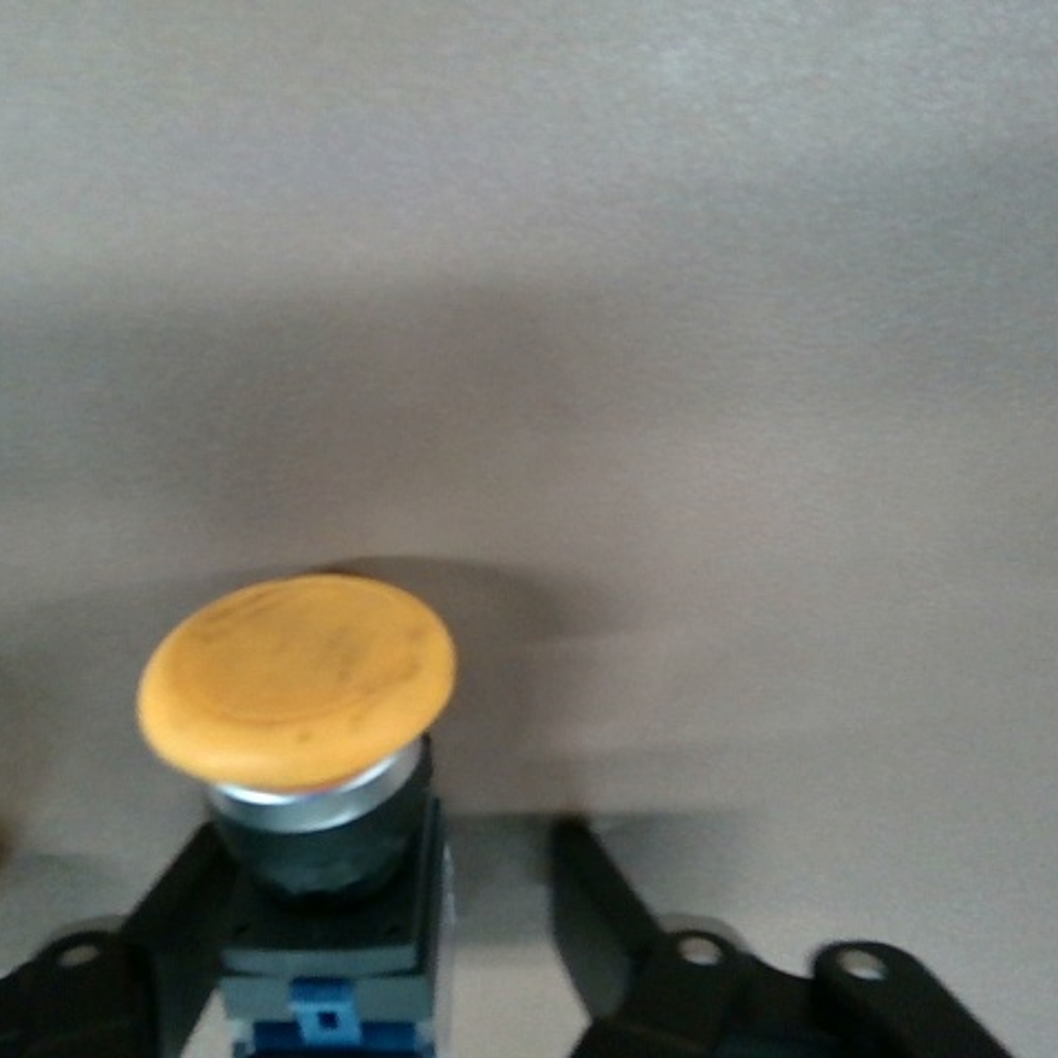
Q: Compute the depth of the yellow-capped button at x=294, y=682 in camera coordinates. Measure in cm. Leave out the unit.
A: 10
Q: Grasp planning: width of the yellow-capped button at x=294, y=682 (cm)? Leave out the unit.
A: 4
